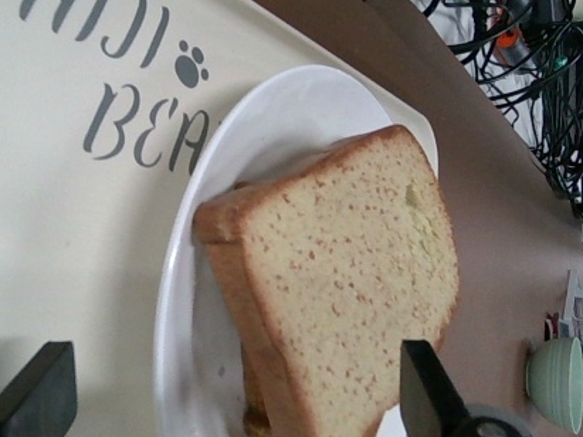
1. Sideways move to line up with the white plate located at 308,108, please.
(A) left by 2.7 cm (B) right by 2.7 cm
(B) right by 2.7 cm
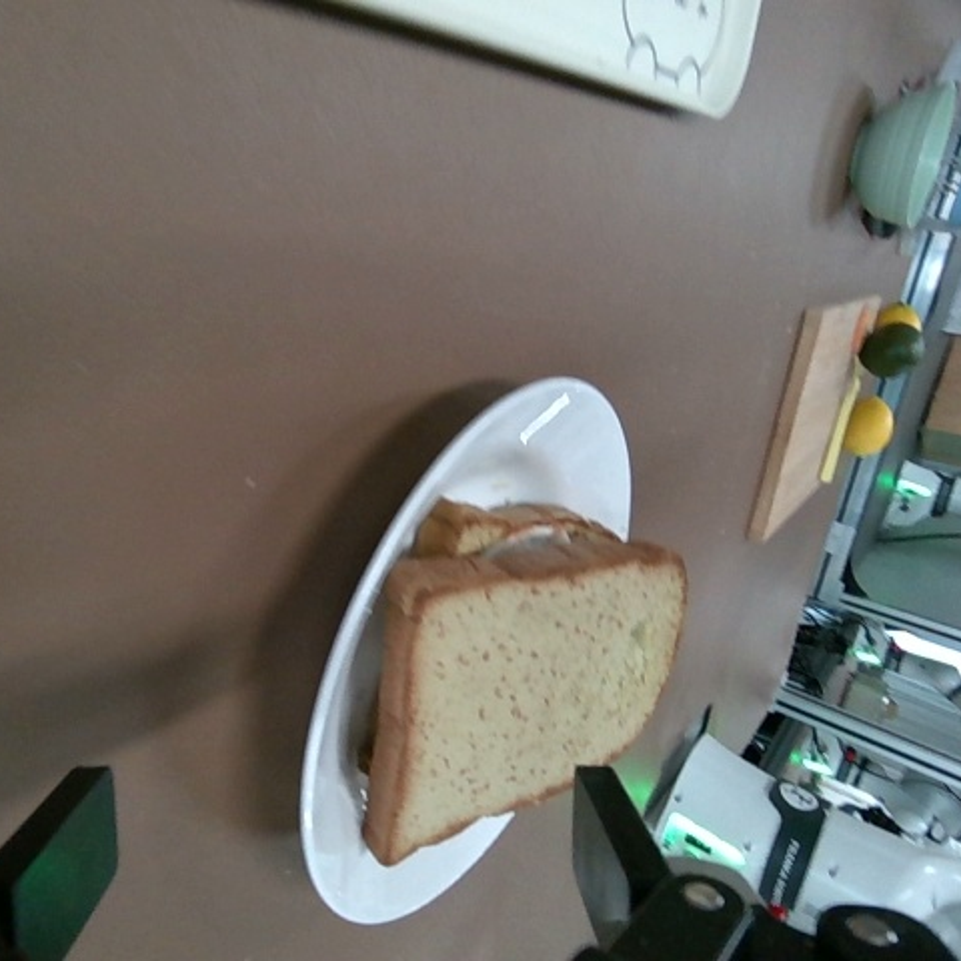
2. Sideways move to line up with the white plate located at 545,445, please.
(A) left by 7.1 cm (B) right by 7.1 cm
(B) right by 7.1 cm
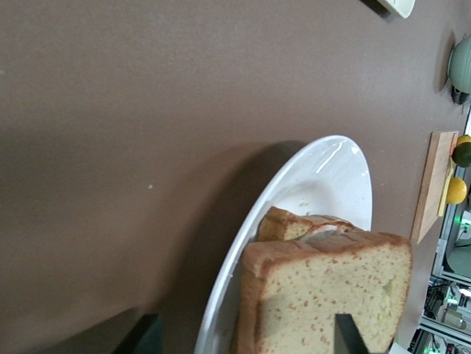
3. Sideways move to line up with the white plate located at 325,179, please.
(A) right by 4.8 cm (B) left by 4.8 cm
(A) right by 4.8 cm
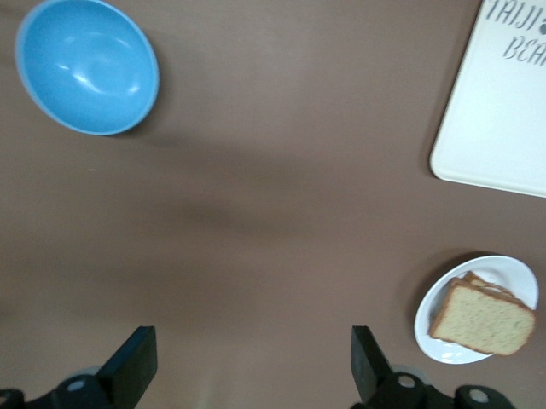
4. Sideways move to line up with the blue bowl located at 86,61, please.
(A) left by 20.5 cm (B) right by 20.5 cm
(A) left by 20.5 cm
